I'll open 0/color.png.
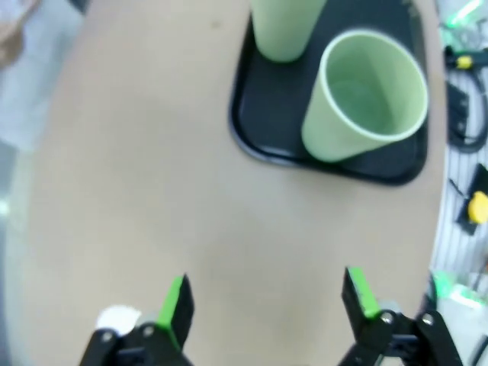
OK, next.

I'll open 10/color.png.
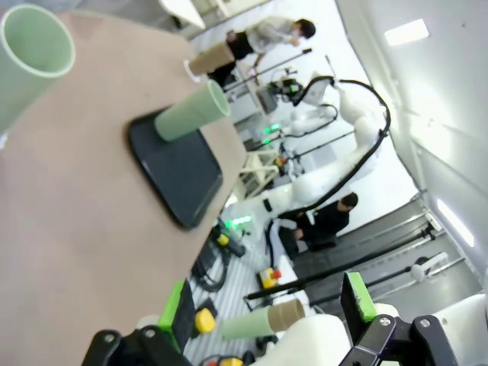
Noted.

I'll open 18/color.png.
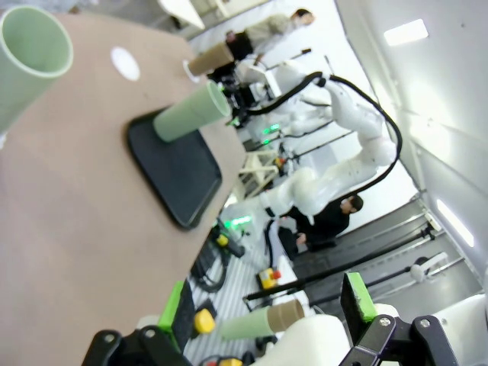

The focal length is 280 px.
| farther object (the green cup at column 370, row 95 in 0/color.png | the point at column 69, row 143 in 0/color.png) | the point at column 69, row 143 in 0/color.png |
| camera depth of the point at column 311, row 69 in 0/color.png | 336 mm |
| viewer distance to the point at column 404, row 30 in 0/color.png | 338 mm |
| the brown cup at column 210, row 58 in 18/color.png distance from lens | 915 mm |
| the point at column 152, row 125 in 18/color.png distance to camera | 596 mm |
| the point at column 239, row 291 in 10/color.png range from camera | 986 mm |
